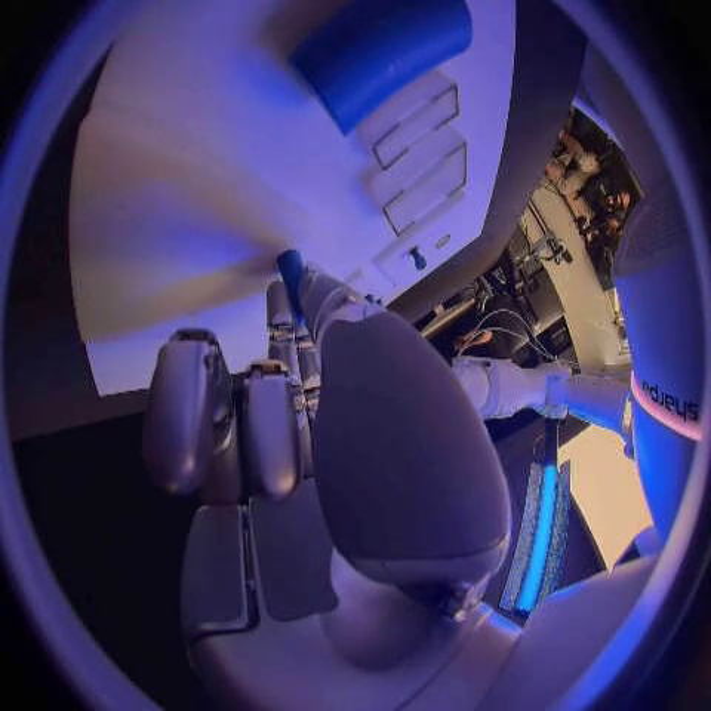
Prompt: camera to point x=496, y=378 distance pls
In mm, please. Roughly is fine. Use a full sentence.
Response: The camera sees point x=496, y=378 at a depth of 372 mm.

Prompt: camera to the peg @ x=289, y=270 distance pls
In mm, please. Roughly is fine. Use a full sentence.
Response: The camera sees the peg @ x=289, y=270 at a depth of 120 mm.

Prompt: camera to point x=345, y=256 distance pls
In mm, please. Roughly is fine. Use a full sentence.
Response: The camera sees point x=345, y=256 at a depth of 169 mm.

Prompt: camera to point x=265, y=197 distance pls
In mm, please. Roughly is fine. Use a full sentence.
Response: The camera sees point x=265, y=197 at a depth of 86 mm.

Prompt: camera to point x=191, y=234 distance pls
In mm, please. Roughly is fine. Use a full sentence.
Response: The camera sees point x=191, y=234 at a depth of 75 mm.

